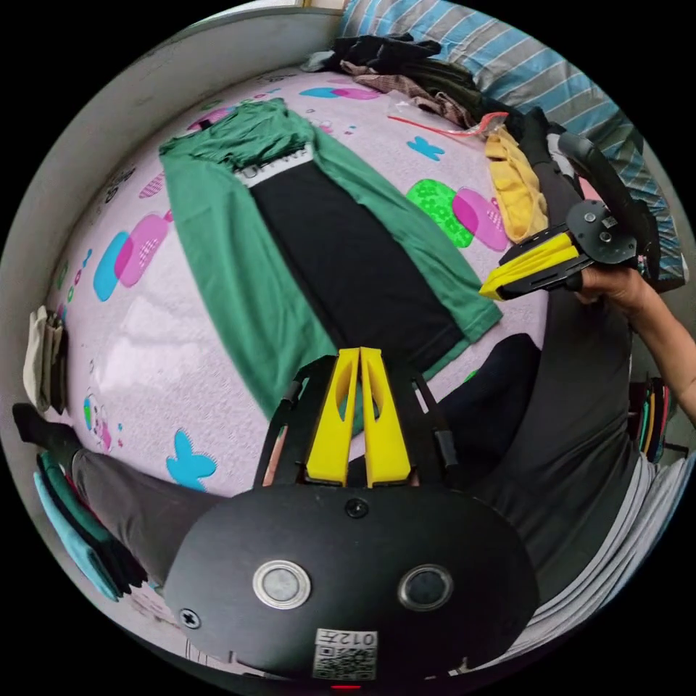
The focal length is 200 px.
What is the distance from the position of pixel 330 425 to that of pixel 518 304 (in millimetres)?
384

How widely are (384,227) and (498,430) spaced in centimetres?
32.9

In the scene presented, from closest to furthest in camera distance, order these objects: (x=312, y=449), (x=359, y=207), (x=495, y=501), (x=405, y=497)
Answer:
(x=405, y=497), (x=312, y=449), (x=495, y=501), (x=359, y=207)

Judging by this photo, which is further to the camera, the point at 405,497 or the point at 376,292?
the point at 376,292

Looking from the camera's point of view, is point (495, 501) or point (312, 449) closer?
point (312, 449)

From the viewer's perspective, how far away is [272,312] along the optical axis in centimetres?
22.9

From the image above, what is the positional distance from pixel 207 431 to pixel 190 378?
2.92 inches

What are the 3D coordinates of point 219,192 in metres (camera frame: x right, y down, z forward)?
(-0.215, -0.260, 0.222)

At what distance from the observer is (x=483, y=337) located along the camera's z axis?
0.27 m

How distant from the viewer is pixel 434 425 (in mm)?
77

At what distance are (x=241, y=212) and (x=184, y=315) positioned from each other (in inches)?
6.62

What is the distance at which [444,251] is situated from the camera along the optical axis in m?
0.25

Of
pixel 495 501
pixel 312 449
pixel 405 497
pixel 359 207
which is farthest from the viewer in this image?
pixel 359 207

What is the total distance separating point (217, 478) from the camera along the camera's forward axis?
8.46 inches

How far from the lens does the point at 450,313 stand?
0.837 ft

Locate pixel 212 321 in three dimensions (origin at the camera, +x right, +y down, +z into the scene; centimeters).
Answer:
(-18.0, -4.2, 22.5)

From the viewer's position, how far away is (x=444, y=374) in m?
0.26

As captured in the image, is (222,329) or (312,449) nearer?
(312,449)

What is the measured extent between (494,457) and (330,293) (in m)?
0.32

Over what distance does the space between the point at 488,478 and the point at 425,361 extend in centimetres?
19.3

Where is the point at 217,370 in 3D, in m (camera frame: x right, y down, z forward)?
(-0.172, 0.020, 0.225)

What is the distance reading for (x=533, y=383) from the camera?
0.798 ft

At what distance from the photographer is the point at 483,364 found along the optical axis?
264 millimetres
